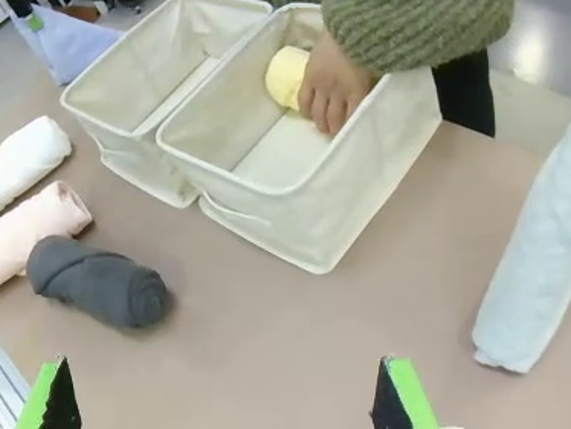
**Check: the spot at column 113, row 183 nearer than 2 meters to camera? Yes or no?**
Yes

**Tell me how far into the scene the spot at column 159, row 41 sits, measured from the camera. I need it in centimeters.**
I'd estimate 84.0 centimeters.

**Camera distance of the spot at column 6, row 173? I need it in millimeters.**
Its depth is about 815 millimeters.

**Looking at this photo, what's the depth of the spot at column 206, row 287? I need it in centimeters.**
Looks like 65.0 centimeters.

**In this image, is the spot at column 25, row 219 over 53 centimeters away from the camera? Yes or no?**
Yes

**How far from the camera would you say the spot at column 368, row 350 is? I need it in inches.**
Close to 21.7 inches.

